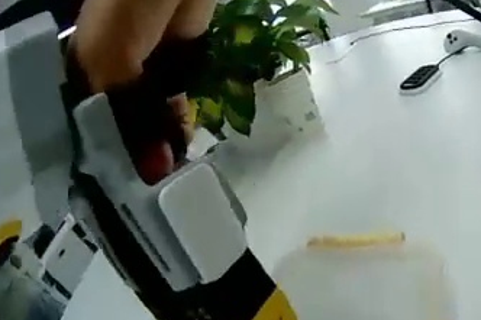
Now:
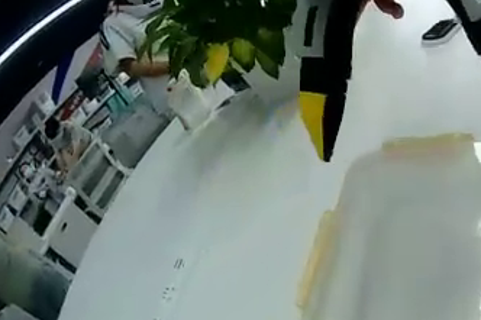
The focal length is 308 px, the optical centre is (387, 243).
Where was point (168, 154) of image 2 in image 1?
hidden
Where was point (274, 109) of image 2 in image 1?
[250, 163]
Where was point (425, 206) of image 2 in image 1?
[374, 295]
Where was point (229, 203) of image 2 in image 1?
hidden
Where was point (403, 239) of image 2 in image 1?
out of view
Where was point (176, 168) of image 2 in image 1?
hidden
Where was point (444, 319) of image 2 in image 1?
out of view
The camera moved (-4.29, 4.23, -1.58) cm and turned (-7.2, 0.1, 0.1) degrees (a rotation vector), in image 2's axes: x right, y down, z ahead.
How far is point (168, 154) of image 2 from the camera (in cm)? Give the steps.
Same point in image 1: hidden, so can't triangulate
Depth by eye ≈ 59.6 cm
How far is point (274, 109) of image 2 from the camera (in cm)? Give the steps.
Same point in image 1: (250, 163)
Lens distortion: too large to triangulate
Depth by eye ≈ 48.7 cm
